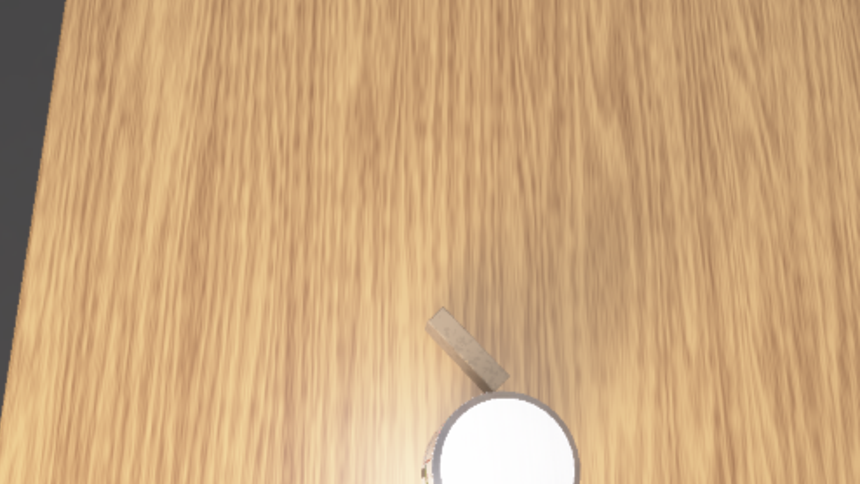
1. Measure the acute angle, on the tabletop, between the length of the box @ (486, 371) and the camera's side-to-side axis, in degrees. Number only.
46
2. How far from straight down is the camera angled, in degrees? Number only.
15
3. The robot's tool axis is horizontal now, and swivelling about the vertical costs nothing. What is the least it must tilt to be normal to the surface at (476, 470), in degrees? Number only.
90
